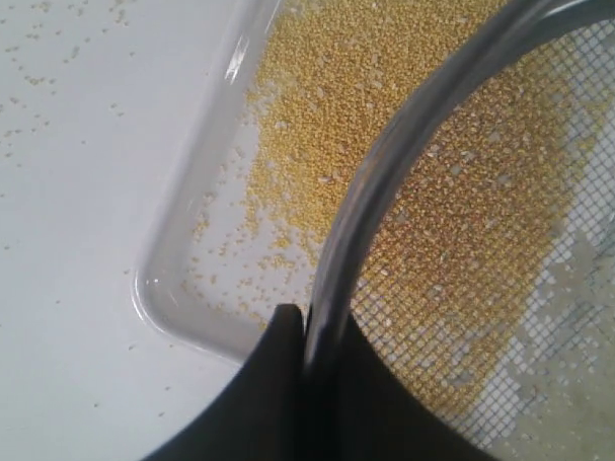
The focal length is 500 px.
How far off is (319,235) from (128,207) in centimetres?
8.8

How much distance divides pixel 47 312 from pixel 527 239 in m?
0.222

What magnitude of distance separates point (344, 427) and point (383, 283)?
15.9 cm

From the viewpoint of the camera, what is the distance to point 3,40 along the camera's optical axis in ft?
0.705

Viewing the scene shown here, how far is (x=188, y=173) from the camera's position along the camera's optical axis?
0.739ft

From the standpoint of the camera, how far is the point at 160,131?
0.729 ft

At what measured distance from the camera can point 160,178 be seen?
22.5 cm

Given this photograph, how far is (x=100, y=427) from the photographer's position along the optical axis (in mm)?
243

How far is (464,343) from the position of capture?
232 mm

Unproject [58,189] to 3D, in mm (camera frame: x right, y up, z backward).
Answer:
(-112, 18, -224)

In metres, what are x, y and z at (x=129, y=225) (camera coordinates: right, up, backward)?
(-0.081, 0.002, -0.228)

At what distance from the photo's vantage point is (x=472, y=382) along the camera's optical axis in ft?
0.762

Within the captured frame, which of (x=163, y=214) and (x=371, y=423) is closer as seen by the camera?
(x=371, y=423)

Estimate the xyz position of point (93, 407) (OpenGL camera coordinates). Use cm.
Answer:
(-10.1, -8.4, -24.2)

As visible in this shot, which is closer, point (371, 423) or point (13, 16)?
point (371, 423)

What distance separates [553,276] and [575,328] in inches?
1.03

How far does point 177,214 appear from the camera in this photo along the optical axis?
22.8cm

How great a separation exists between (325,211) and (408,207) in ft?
0.124

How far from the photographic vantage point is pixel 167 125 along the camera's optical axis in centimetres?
22.2

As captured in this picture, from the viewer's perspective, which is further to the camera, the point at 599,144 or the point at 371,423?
the point at 599,144

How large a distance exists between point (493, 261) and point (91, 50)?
20.3cm
